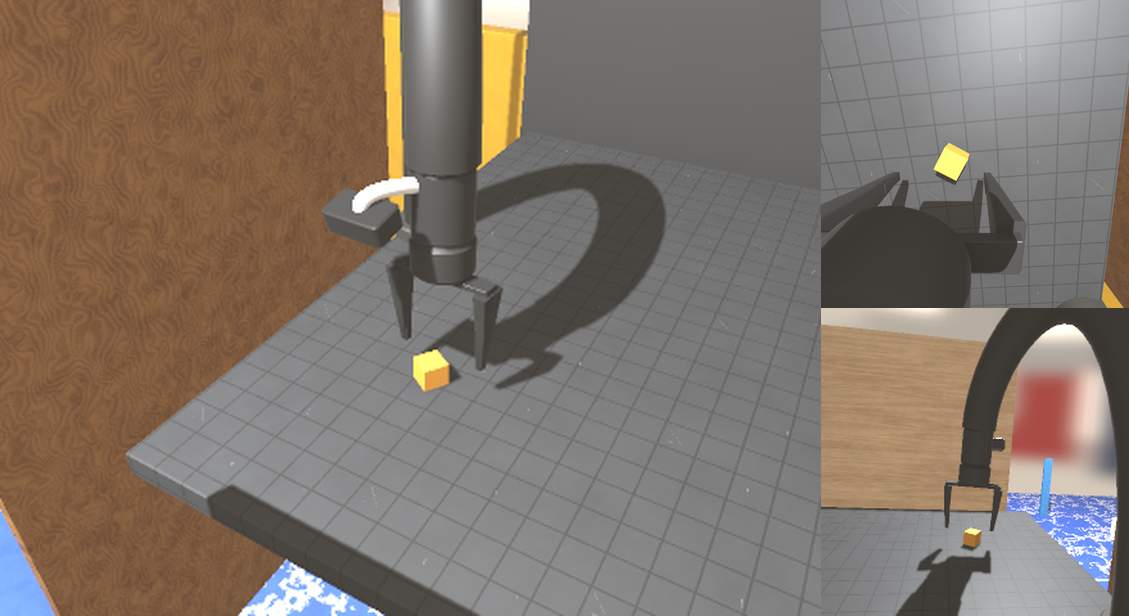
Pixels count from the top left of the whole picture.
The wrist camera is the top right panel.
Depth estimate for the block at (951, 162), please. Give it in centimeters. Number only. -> 17.6
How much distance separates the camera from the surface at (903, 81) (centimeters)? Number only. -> 18.4
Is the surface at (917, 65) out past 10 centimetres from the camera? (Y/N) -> Y.
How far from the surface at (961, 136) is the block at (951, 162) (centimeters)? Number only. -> 3.6
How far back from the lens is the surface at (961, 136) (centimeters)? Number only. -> 19.7
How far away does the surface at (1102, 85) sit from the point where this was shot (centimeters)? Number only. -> 18.0
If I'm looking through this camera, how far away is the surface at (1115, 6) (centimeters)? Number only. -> 16.2
